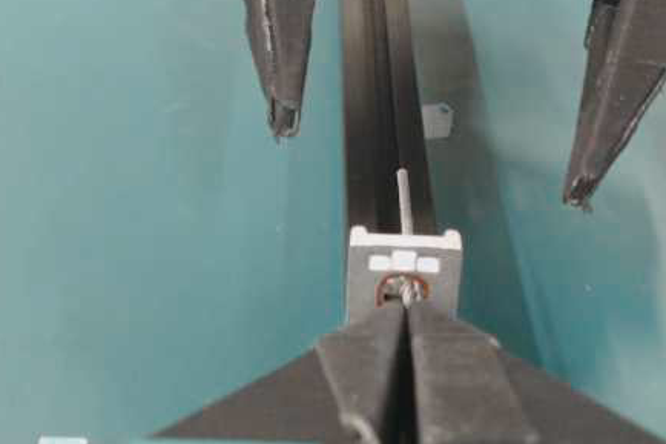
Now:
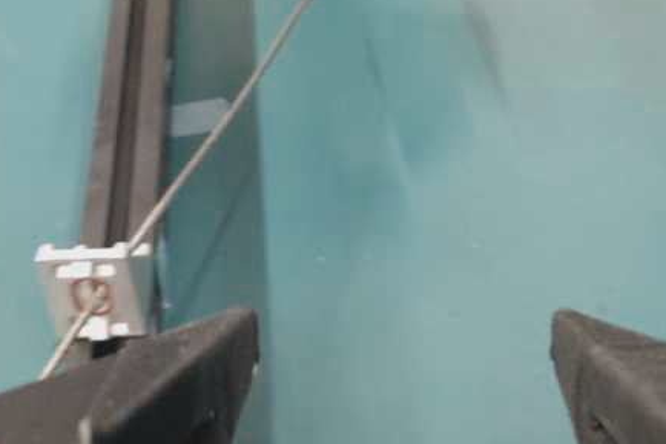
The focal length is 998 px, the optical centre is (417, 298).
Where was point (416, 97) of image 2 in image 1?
out of view
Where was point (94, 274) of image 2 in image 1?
[417, 268]
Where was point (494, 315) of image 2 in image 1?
out of view
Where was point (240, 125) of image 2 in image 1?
[471, 130]
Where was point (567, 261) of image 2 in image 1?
out of view
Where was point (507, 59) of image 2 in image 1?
out of view
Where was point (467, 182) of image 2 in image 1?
out of view
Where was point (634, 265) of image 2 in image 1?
out of view
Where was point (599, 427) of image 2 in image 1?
on the gripper
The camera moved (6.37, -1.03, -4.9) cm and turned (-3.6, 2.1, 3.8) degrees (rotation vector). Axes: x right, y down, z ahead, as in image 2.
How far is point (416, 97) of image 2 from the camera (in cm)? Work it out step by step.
Same point in image 1: out of view, so can't triangulate
Estimated depth ≈ 36.5 cm
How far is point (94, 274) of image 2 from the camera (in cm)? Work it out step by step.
Same point in image 1: (417, 268)
Lens distortion: small
With the camera's turn undone = (417, 268) rotated by (3.6, -2.1, -3.8) degrees = (376, 206)
Disparity in x = 376 − 94 = 282 px
Pixels from centre = 376 − 417 = -41 px
Depth = (focal length × move right − pixels from centre × move ahead) / disparity = (998 × 6.37 − (-41) × (-4.9)) / 282 = (6357.26 − 200.9) / 282 = 6156.36 / 282 = 21.8 cm
